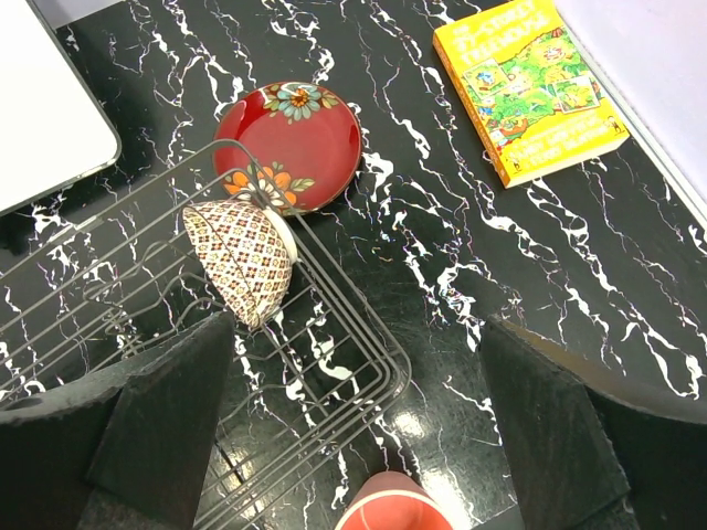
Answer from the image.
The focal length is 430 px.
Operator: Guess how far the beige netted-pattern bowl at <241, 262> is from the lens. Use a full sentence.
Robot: Measured from the camera, the beige netted-pattern bowl at <241, 262> is 12.8 in away.
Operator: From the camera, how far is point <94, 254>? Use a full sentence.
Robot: In camera coordinates, point <94, 254> has a depth of 17.8 in.
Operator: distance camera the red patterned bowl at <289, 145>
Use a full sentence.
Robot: The estimated depth of the red patterned bowl at <289, 145> from the camera is 18.3 in.
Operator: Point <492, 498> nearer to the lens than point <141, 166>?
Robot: Yes.
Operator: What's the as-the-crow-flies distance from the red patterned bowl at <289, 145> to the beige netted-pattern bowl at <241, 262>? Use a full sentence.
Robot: The distance from the red patterned bowl at <289, 145> to the beige netted-pattern bowl at <241, 262> is 7.5 in.
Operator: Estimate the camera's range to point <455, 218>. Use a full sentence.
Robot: In camera coordinates, point <455, 218> has a depth of 17.6 in.
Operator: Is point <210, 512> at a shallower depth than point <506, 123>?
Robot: Yes.
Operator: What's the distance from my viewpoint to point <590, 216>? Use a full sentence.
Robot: The camera is separated from point <590, 216> by 17.3 in.
